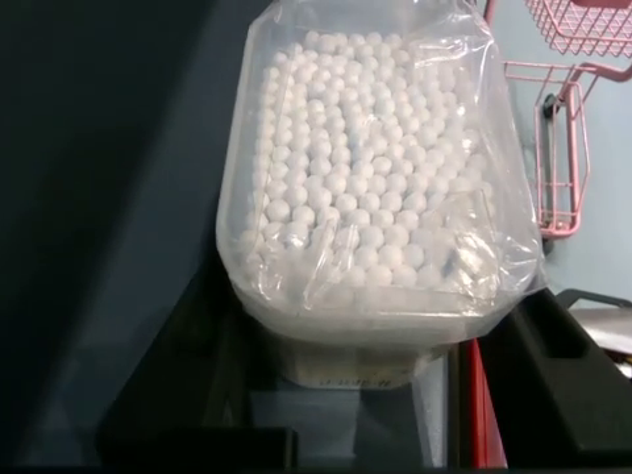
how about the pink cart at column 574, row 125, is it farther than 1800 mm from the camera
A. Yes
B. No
B
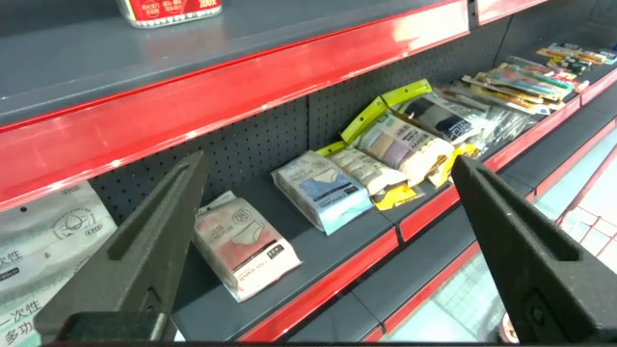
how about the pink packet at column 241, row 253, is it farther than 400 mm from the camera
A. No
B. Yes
B
